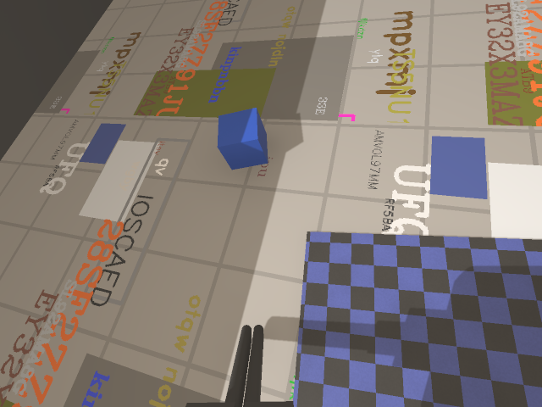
<question>Which one is closer up, the spot at (x=175, y=131) or the spot at (x=423, y=223)?
A) the spot at (x=423, y=223)
B) the spot at (x=175, y=131)</question>
<answer>A) the spot at (x=423, y=223)</answer>
<question>Which one is closer up, the cube located at (x=242, y=139) or the spot at (x=270, y=115)?
A) the cube located at (x=242, y=139)
B) the spot at (x=270, y=115)</question>
<answer>A) the cube located at (x=242, y=139)</answer>
<question>Find the depth of the spot at (x=478, y=58).
A) 14.4 cm
B) 21.6 cm</question>
<answer>B) 21.6 cm</answer>
<question>Give me the range from the camera to the spot at (x=52, y=362).
A) 75.5 cm
B) 18.9 cm
C) 151.1 cm
D) 37.7 cm</question>
<answer>B) 18.9 cm</answer>
<question>If I'm looking through this camera, how far away is the spot at (x=193, y=204)?
A) 21.7 cm
B) 49.4 cm
C) 14.4 cm
D) 32.7 cm</question>
<answer>A) 21.7 cm</answer>
<question>Find the depth of the spot at (x=279, y=177).
A) 21.0 cm
B) 31.4 cm</question>
<answer>A) 21.0 cm</answer>
<question>Estimate the real-world distance between the cube located at (x=242, y=139) and the spot at (x=478, y=58).
A) 80.3 cm
B) 37.6 cm
C) 17.6 cm</question>
<answer>C) 17.6 cm</answer>
<question>Distance of the spot at (x=270, y=115) relative to the spot at (x=423, y=223)?
A) 29.1 cm
B) 13.4 cm
C) 63.3 cm
D) 137.5 cm</question>
<answer>B) 13.4 cm</answer>
